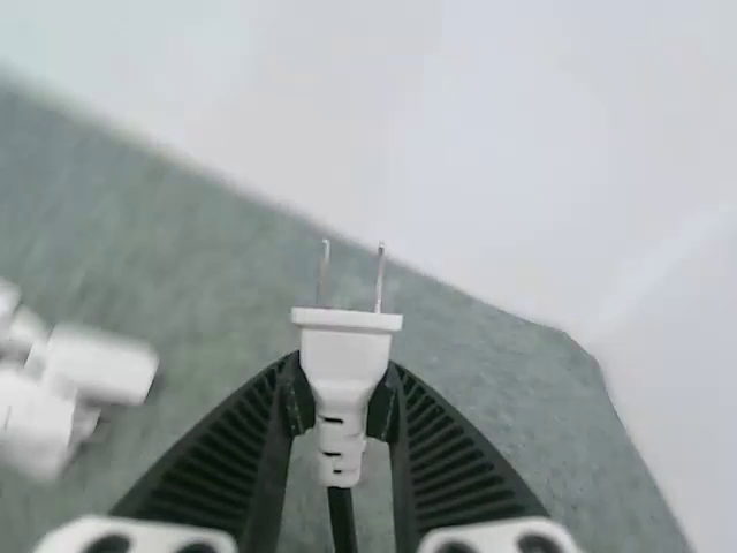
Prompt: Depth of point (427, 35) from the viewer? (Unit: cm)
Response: Looks like 43.3 cm.

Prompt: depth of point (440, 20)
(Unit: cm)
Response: Around 42.7 cm.

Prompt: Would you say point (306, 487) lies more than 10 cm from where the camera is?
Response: yes

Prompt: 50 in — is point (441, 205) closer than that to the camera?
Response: yes

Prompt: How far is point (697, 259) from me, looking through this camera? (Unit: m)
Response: Depth: 0.581 m.

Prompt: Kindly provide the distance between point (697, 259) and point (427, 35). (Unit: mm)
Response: About 392 mm, straight-line.

